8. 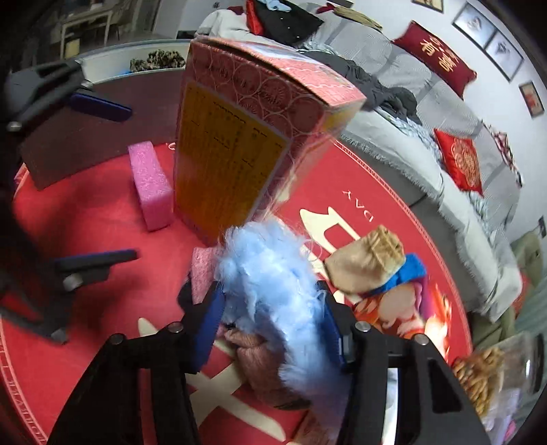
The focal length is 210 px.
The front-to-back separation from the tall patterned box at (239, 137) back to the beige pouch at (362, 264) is 10.3 centimetres.
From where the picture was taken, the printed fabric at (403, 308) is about 12.4 centimetres away.
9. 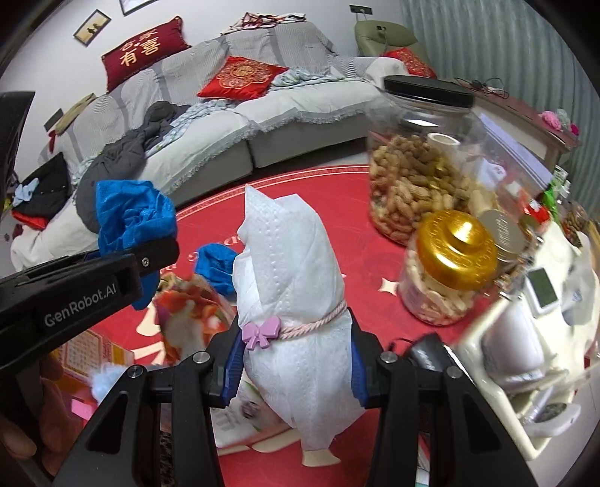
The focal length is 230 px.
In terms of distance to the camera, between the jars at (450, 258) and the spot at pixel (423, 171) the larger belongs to the spot at pixel (423, 171).
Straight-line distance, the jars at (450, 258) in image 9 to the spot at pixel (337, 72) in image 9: 161.5 centimetres.
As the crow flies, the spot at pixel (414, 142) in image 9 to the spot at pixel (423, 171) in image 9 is 3.6 centimetres.
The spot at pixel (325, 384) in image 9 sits 9.0 centimetres from the camera.
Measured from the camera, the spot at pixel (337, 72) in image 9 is 117.5 centimetres away.
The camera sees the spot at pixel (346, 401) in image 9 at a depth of 9.4 centimetres.
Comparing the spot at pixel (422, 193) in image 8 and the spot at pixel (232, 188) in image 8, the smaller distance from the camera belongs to the spot at pixel (232, 188) in image 8.
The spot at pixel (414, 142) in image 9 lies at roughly 20.0 centimetres from the camera.
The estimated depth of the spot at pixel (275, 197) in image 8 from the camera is 10.1 centimetres.
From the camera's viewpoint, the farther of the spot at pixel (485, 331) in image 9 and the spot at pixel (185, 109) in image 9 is the spot at pixel (185, 109) in image 9.
